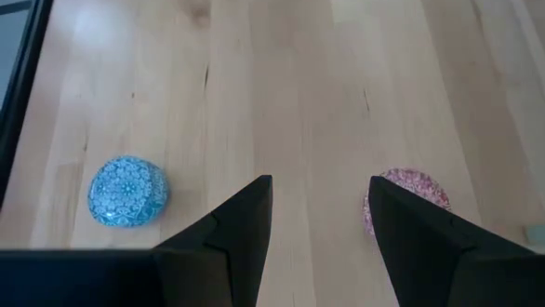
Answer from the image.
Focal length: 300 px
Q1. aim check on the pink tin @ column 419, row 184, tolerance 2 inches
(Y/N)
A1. N

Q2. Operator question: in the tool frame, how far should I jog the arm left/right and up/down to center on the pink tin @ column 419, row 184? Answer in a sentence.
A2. Shift 3.1 inches to the right and 2.1 inches down.

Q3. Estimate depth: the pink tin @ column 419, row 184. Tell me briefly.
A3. About 8.7 inches.

